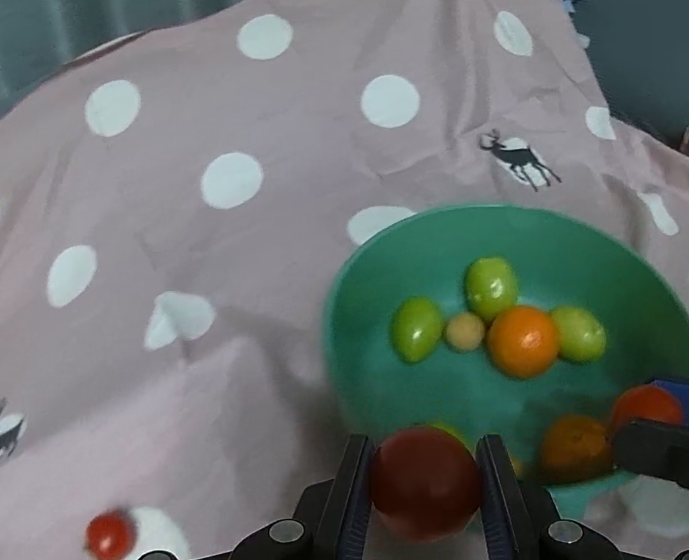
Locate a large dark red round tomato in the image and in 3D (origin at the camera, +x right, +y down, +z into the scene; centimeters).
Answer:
(425, 482), at (1.8, 4.7, 9.4)

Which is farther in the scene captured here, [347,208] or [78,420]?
[347,208]

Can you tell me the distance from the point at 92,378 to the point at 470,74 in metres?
0.501

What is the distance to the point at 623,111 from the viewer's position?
52.3 centimetres

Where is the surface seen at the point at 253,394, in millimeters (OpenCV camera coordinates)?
(-56, 67, 257)

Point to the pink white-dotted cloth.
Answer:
(286, 128)

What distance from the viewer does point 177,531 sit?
0.222 m

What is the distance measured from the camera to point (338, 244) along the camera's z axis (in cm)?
39.4

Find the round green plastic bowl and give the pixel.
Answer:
(359, 287)

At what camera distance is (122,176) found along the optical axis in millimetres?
447

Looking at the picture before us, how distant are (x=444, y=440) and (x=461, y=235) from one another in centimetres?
21.4

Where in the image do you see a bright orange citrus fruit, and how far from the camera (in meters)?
(523, 341), 0.248 meters

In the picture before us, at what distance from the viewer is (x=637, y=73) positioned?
50.1 cm

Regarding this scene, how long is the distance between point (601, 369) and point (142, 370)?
1.038 feet

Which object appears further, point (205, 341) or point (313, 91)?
point (313, 91)

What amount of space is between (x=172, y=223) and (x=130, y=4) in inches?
25.83

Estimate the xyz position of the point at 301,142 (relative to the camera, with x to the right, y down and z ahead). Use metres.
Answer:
(-0.052, -0.155, 0.487)

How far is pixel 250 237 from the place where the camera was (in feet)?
1.369

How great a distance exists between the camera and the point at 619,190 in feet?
1.476

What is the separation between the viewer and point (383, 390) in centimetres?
27.1
